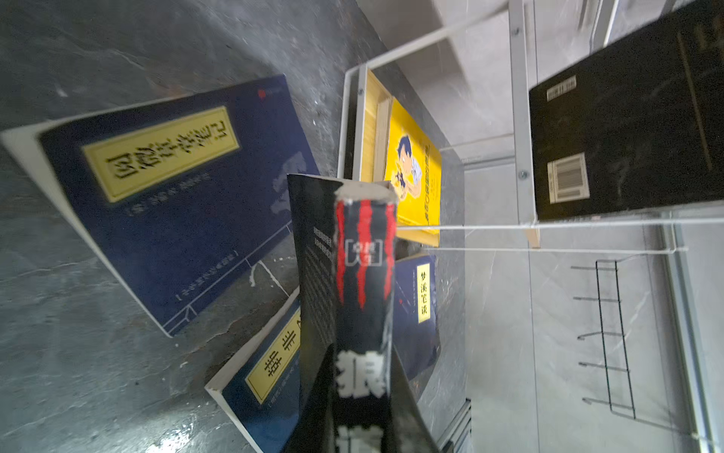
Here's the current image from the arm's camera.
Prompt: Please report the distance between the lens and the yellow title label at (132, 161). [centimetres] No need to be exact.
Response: 14 cm

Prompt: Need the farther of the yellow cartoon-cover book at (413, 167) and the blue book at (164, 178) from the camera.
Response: the yellow cartoon-cover book

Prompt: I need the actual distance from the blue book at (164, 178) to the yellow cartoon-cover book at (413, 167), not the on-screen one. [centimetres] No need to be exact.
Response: 32 cm

